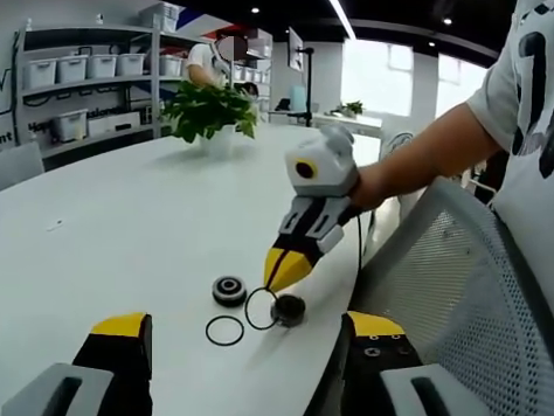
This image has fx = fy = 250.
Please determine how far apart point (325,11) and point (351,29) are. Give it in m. 0.63
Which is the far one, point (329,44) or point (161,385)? point (329,44)
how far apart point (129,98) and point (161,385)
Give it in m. 3.16
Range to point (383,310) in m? 0.27
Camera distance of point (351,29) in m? 3.80
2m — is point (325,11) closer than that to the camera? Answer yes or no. No
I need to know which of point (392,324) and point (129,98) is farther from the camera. point (129,98)
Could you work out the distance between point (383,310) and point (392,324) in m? 0.21
